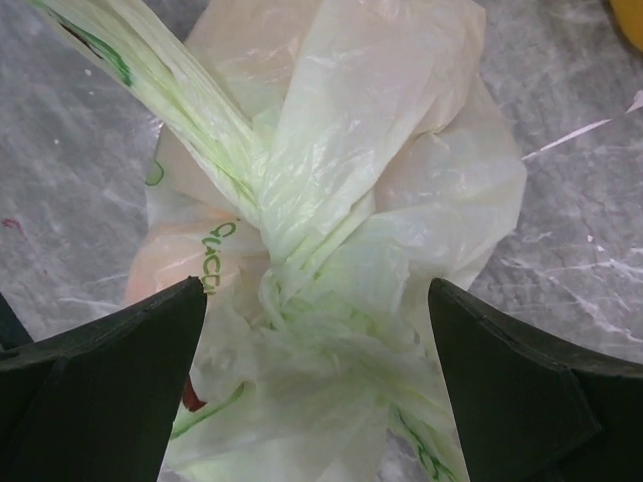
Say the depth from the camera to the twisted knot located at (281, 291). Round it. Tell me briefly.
Somewhere near 14cm.
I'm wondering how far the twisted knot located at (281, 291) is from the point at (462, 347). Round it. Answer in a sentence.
My estimate is 6cm.
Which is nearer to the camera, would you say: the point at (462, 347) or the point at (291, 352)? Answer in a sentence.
I'd say the point at (462, 347).
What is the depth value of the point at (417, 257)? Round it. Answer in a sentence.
It's 13cm away.
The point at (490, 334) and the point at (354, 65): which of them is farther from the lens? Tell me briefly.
Farther: the point at (354, 65)
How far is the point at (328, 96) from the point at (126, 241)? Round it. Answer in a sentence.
That's roughly 17cm.
